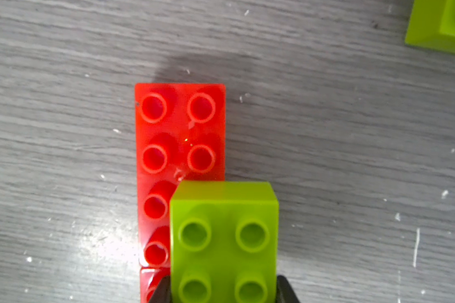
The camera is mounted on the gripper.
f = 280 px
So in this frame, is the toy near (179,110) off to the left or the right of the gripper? left
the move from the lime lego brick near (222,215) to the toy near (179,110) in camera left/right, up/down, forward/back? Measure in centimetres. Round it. left: 2 centimetres; up: 3 centimetres; forward: 2 centimetres
